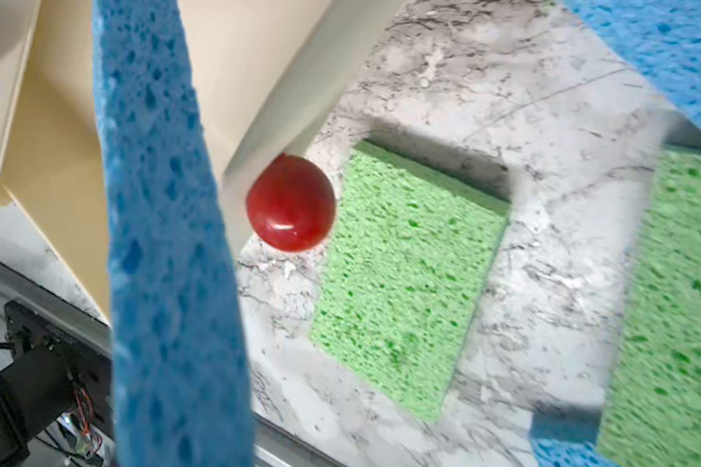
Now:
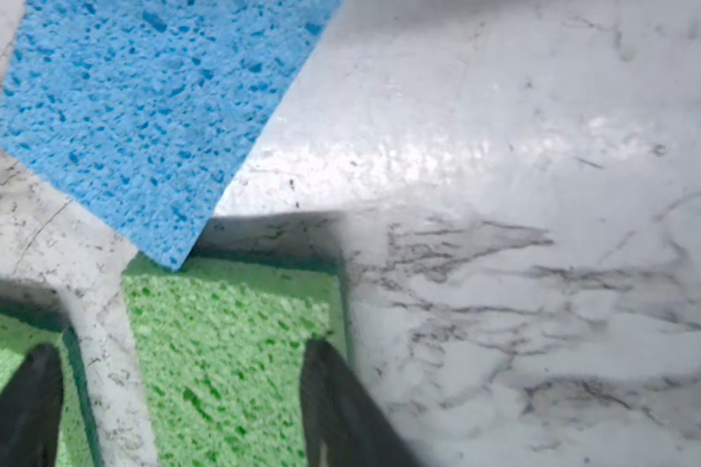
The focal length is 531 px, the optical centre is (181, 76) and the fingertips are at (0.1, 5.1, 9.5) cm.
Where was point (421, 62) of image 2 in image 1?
out of view
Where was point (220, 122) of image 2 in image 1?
out of view
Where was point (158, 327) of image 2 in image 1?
[690, 210]
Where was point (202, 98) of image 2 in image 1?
out of view
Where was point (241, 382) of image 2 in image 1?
out of view
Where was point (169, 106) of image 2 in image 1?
out of view
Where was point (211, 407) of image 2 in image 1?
out of view
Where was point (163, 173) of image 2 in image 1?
out of view
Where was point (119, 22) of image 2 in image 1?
out of view
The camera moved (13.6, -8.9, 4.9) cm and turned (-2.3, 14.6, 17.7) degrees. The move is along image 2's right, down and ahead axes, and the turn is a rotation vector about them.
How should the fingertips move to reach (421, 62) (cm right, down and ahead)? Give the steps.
In image 1: out of view, so can't triangulate
Estimated depth ≈ 12.9 cm
Right of the camera = (x - centre x) · depth / focal length = (421 - 181) · 12.9 / 531 = 5.8 cm
Down from the camera = (y - centre y) · depth / focal length = (62 - 76) · 12.9 / 531 = -0.3 cm
Offset = (right, down, depth) - fingertips = (5.8, -0.3, 12.9) - (0.1, 5.1, 9.5) = (5.7, -5.4, 3.4) cm
Is that point where the fingertips would close? no
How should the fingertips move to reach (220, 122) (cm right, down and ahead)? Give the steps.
In image 1: out of view, so can't triangulate
Estimated depth ≈ 14.1 cm
Right of the camera = (x - centre x) · depth / focal length = (220 - 181) · 14.1 / 531 = 1.0 cm
Down from the camera = (y - centre y) · depth / focal length = (122 - 76) · 14.1 / 531 = 1.2 cm
Offset = (right, down, depth) - fingertips = (1.0, 1.2, 14.1) - (0.1, 5.1, 9.5) = (0.9, -3.9, 4.6) cm
Is that point where the fingertips would close? no
